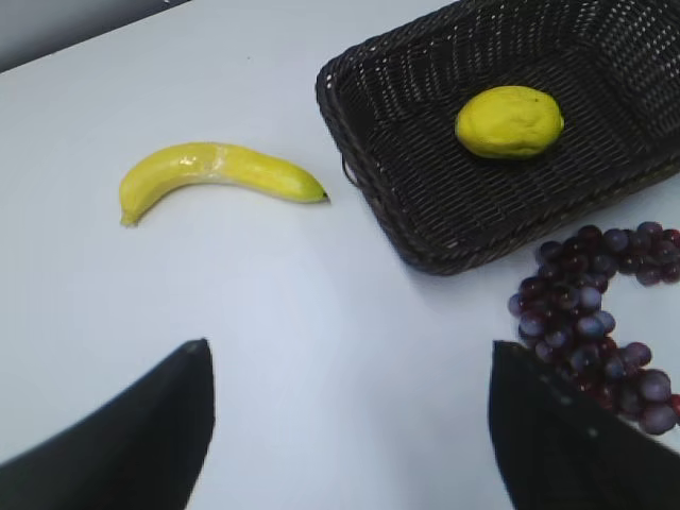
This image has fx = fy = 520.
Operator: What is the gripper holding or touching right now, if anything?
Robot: Nothing.
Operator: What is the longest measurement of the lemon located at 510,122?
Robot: 8.8 cm
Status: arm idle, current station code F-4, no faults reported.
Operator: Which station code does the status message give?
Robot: The station code is F-4.
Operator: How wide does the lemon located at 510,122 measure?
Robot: 6.0 cm
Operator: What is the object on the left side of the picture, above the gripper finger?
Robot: A yellow banana.
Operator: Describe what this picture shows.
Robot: A banana, a bunch of dark grapes and a dark woven basket with a lemon in it are on a white surface, with two dark gripper fingers in the foreground.
